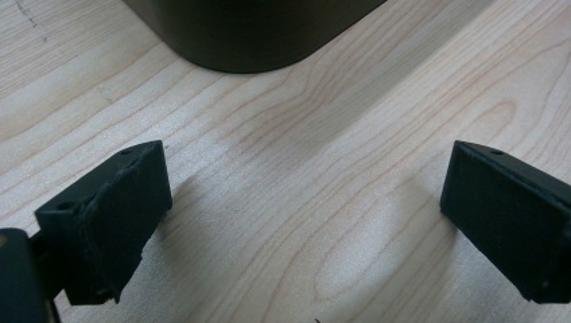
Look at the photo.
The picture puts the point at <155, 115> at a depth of 109 mm.
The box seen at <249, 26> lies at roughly 95 mm from the camera.
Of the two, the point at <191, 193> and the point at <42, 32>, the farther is the point at <42, 32>.
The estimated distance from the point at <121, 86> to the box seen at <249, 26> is 58 mm.
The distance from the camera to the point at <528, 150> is 106 mm.
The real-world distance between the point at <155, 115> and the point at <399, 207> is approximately 93 mm.
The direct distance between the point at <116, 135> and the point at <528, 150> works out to 151 mm.
